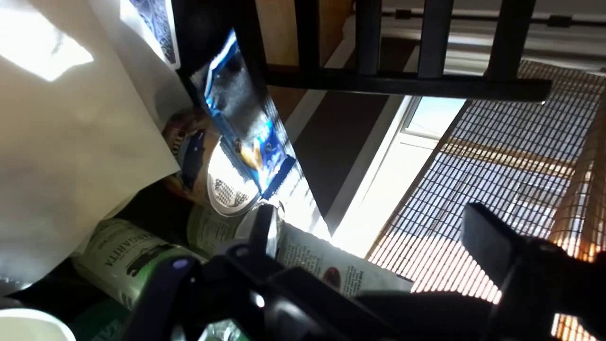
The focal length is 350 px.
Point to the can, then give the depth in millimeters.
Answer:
(201, 164), 261 millimeters

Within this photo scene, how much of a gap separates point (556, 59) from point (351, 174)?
1066 mm

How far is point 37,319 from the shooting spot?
0.18 meters

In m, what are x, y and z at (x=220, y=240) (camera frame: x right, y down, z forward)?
(-0.077, 0.062, 0.317)

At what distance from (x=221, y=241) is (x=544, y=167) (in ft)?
4.85

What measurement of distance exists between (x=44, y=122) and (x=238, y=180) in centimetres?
13.8

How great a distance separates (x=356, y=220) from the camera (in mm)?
1503

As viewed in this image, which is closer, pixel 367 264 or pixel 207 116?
pixel 207 116

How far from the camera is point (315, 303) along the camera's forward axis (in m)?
0.08

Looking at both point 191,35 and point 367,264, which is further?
point 367,264

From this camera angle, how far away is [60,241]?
0.23m

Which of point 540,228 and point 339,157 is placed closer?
point 540,228

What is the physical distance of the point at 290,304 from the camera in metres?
0.09

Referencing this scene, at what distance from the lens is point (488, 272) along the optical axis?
0.452 ft

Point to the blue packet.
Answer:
(247,118)

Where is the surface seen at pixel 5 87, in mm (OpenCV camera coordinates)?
(-161, -46, 187)

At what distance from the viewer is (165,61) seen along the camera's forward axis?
0.886 ft

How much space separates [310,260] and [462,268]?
106.8 cm

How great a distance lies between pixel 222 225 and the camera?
1.046ft
